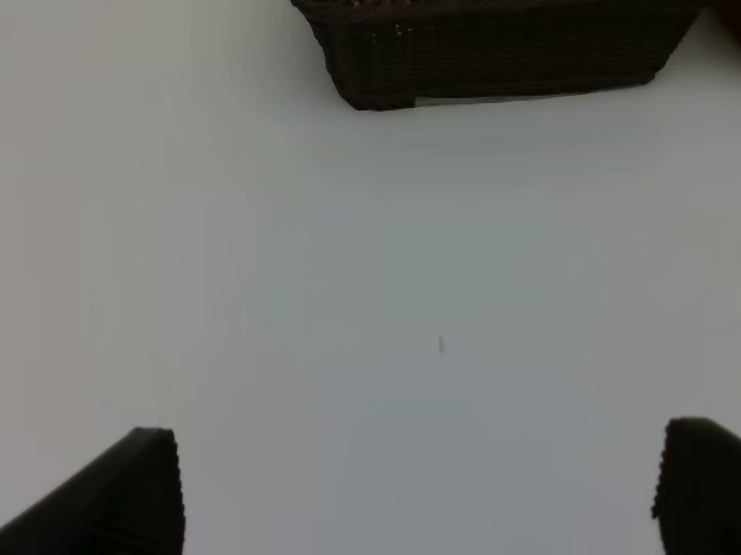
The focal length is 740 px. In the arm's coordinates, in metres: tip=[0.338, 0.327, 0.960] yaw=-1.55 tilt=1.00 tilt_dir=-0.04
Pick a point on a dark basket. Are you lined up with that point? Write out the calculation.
Dark basket: pixel (490, 52)
Where the gripper would land if lowered vertically: below the picture
Offset right in the picture ≈ 0.077 m
Offset up in the picture ≈ 0.343 m
Picture right, in the arm's axes = (cos(yaw), sin(yaw)) = (cos(-1.55), sin(-1.55)) = (0.021, -1.000)
Picture up, in the arm's axes = (-sin(yaw), cos(yaw)) = (1.000, 0.021)
Move = offset right × picture right + offset up × picture up = 0.077 × (0.021, -1.000) + 0.343 × (1.000, 0.021) = (0.345, -0.070) m
Target = tip + move = (0.338, 0.327) + (0.345, -0.070) = (0.683, 0.257) m
Length of the move = √(0.345² + (-0.070)²) = 0.352 m
Lined up (within 0.02 m)? 0.352 ≥ 0.02, so no
